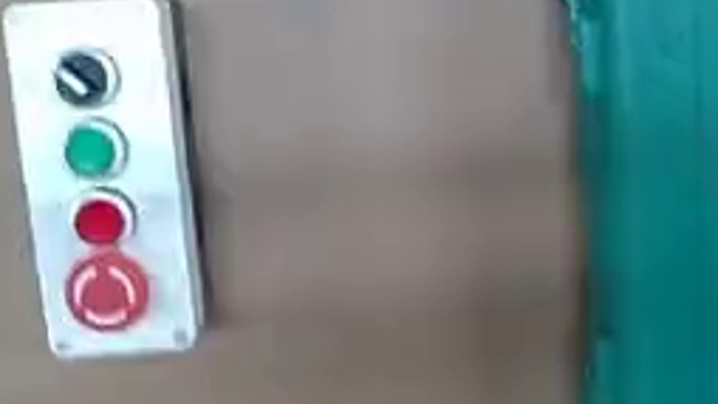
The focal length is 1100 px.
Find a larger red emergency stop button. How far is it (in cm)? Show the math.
Location: (103, 289)
Edge pixels: (66, 292), (148, 292)
Size in pixels = 148 - 66 = 82 px
Actual size ≈ 3.7 cm
Depth = focal length · actual size / size in pixels = 1100 · 3.7 / 82 = 49.6 cm
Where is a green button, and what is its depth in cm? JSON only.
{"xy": [91, 153], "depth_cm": 50.1}
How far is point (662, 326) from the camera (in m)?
0.527
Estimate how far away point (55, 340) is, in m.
0.526
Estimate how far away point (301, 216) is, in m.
0.586
